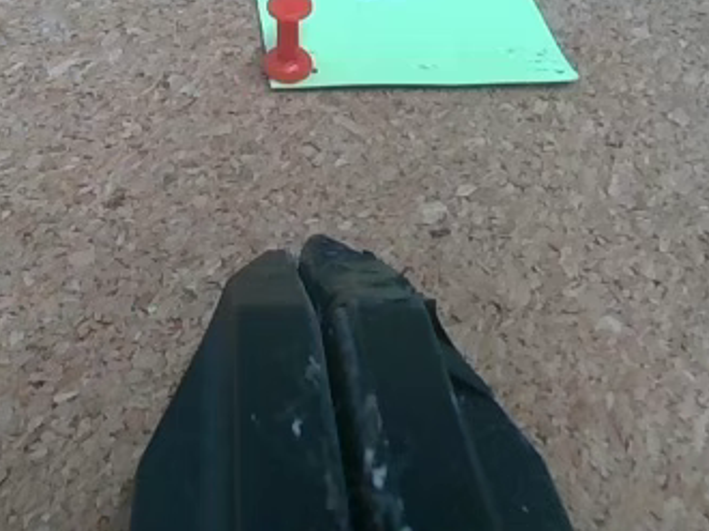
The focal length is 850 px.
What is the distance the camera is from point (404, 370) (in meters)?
0.073

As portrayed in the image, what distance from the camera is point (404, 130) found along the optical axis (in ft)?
0.435

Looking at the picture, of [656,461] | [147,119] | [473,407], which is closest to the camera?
[473,407]

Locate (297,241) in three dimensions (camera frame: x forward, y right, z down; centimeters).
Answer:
(11.6, -0.8, -0.3)

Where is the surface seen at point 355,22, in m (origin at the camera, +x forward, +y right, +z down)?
(0.147, 0.000, -0.042)

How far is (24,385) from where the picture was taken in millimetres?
96

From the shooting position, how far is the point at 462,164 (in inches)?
5.11

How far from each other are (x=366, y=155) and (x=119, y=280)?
0.138 feet

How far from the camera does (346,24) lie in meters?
0.146

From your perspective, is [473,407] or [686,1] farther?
[686,1]

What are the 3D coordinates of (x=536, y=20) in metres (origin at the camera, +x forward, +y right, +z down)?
(0.155, 0.032, -0.044)

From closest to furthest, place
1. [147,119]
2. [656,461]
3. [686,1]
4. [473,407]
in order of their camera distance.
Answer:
[473,407]
[656,461]
[147,119]
[686,1]

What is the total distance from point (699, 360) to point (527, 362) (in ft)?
0.074

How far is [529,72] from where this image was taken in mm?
145

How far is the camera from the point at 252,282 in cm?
9.2

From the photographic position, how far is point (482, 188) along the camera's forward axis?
128mm

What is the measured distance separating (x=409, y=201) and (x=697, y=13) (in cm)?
7.7

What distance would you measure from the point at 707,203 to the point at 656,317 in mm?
25

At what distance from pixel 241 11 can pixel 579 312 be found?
0.075 metres

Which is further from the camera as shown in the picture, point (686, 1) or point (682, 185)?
point (686, 1)

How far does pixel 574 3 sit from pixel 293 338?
110 mm

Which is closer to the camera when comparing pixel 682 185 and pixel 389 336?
pixel 389 336

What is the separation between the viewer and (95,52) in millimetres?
133
